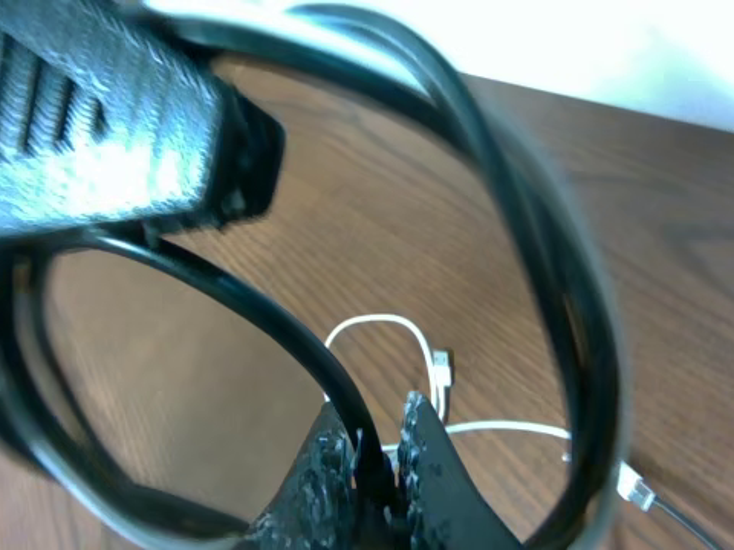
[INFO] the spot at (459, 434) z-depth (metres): 0.346
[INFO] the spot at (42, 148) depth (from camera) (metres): 0.060
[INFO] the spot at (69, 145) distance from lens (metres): 0.060
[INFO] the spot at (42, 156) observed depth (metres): 0.060
